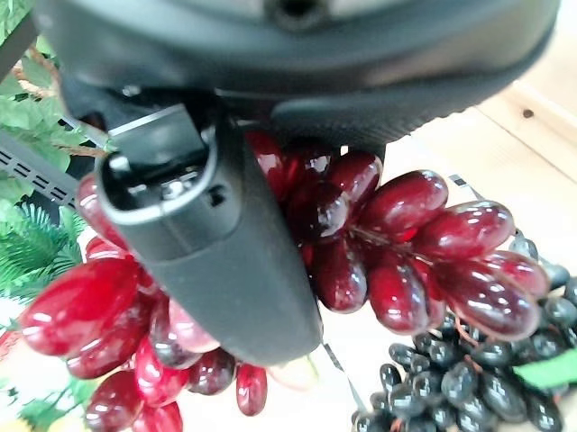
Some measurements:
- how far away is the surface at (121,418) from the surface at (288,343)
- 6.3 centimeters
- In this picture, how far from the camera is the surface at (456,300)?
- 8.9 centimeters
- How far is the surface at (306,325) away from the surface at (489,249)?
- 6.7 centimeters
